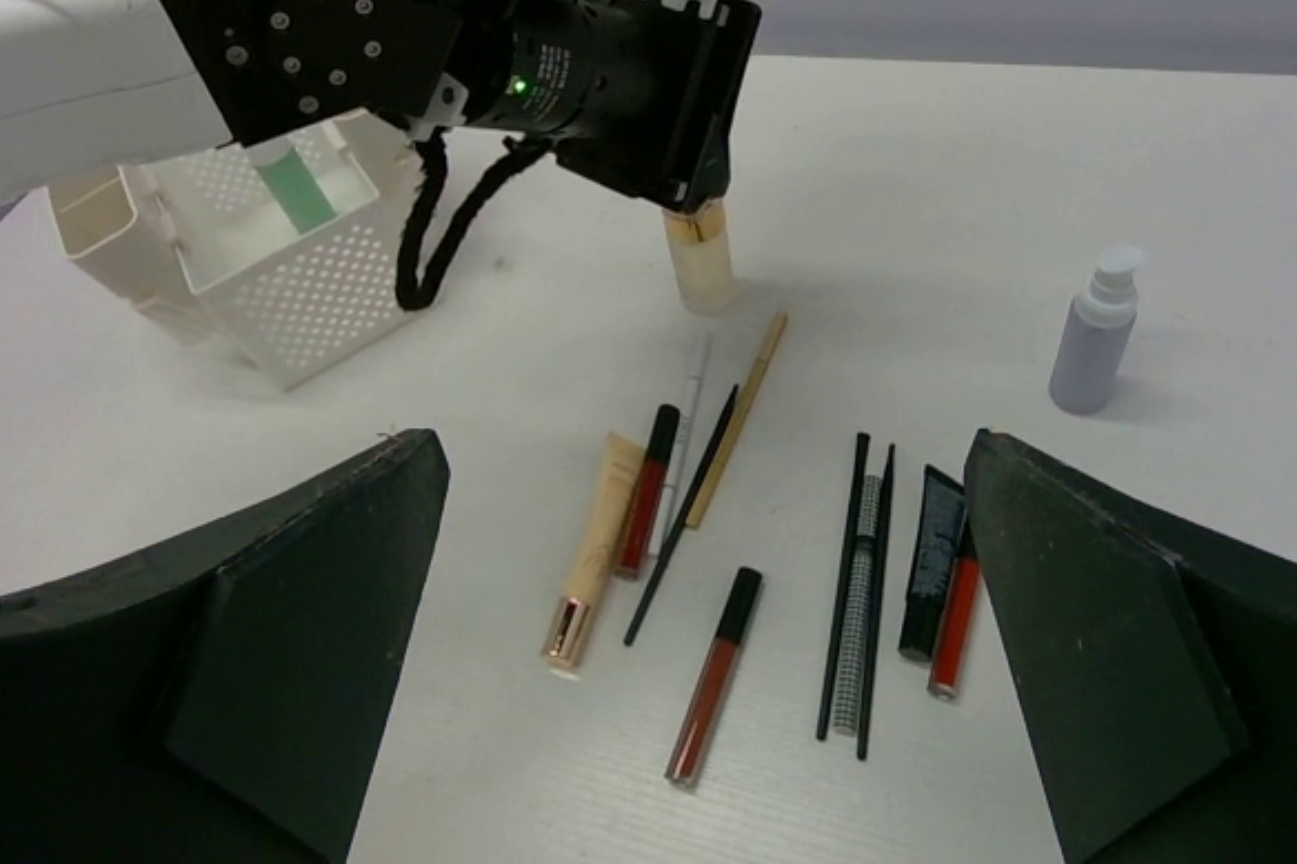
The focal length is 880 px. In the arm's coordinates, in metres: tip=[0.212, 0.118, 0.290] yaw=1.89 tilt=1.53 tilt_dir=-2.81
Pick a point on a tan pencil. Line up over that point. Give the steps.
Tan pencil: at (778, 325)
Where the gripper would land: (800, 797)
Gap right in the picture: about 0.001 m
Gap up in the picture: about 0.262 m
Picture right, in the arm's axes = (cos(yaw), sin(yaw)) = (cos(1.89), sin(1.89)) = (-0.314, 0.949)
Picture up, in the arm's axes = (-sin(yaw), cos(yaw)) = (-0.949, -0.314)
Move = gap right * picture right + gap up * picture up = 0.001 * (-0.314, 0.949) + 0.262 * (-0.949, -0.314) = (-0.249, -0.081) m
Goal = tip + move = (0.212, 0.118) + (-0.249, -0.081) = (-0.037, 0.037) m
Length of the move = sqrt((-0.249)^2 + (-0.081)^2) = 0.262 m
Already lined up (within 0.02 m)? 0.262 >= 0.02, so no
